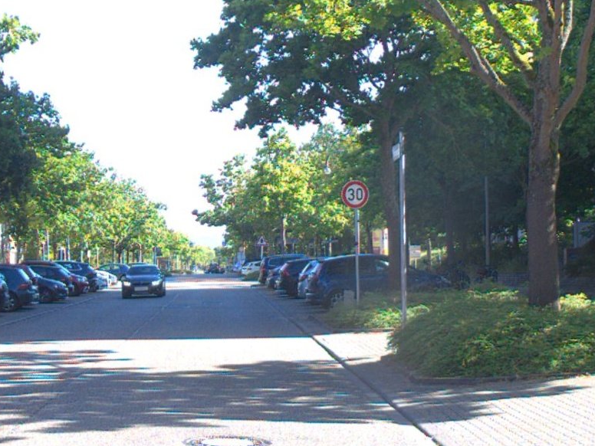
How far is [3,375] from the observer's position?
17.1m

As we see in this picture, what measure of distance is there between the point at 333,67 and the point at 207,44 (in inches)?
127

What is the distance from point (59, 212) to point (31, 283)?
2838 centimetres

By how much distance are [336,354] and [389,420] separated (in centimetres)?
871

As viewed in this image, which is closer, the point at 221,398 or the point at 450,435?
the point at 450,435

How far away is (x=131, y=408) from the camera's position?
13.2 meters

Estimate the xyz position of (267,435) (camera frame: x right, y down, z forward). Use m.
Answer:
(-0.27, 1.83, 11.13)

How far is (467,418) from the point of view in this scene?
40.5ft

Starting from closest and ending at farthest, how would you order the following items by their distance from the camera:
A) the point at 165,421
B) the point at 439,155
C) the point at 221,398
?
the point at 165,421 < the point at 221,398 < the point at 439,155

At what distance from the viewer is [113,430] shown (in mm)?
11503

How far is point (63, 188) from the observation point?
68.2 metres

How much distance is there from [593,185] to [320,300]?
10.8 meters

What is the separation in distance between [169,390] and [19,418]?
2.96 metres

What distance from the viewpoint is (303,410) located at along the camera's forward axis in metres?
13.3

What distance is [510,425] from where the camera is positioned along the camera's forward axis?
449 inches

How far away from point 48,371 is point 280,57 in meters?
13.5

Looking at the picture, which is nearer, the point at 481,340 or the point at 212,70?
the point at 481,340

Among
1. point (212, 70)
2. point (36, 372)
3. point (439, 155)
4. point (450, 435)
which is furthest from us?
point (439, 155)

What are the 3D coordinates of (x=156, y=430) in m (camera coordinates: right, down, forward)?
(-1.32, 1.84, 11.46)

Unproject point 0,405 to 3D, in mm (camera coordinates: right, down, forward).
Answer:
(-3265, 1910, 13425)

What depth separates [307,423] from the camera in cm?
1201

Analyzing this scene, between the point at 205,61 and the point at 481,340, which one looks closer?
the point at 481,340

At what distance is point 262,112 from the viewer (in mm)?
34255
